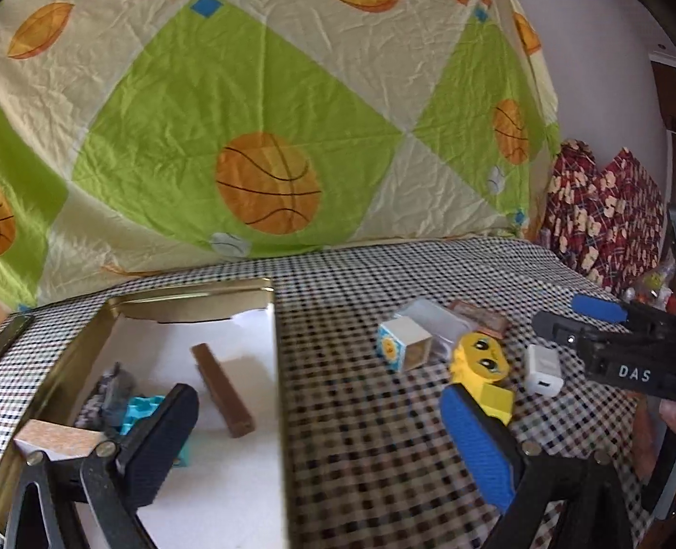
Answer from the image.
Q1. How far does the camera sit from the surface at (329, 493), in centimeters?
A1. approximately 13.6 cm

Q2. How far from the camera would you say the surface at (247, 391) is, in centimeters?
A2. approximately 20.8 cm

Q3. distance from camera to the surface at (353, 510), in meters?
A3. approximately 0.126 m

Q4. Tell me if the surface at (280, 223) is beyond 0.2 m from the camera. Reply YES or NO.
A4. YES

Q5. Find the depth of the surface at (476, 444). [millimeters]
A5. approximately 75 mm

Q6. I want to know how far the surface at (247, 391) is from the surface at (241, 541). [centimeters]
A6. approximately 12.2 cm

